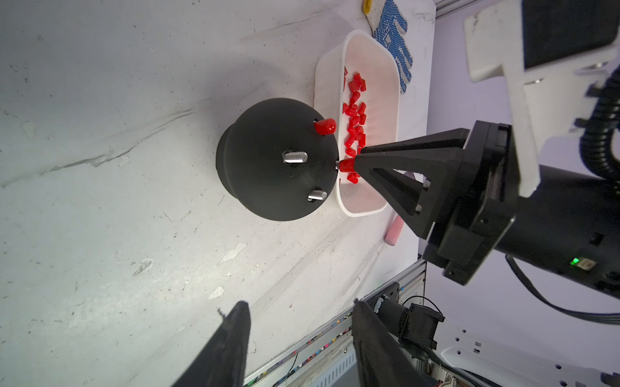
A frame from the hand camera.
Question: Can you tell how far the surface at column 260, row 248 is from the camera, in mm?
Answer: 294 mm

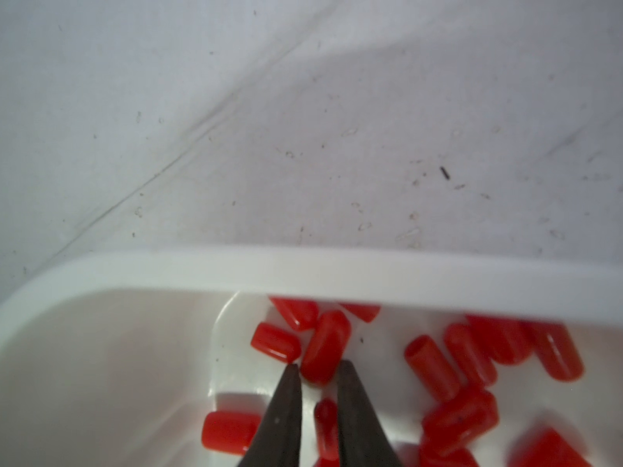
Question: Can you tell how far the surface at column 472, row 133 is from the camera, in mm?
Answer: 84 mm

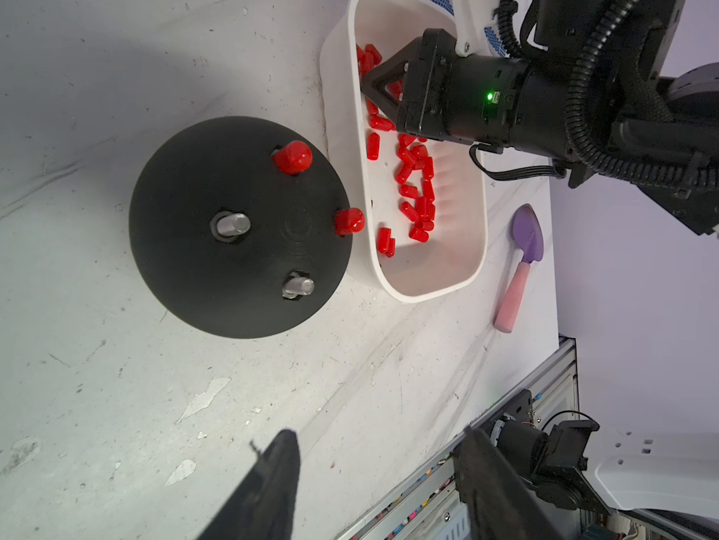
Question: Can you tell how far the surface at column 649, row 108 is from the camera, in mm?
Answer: 158 mm

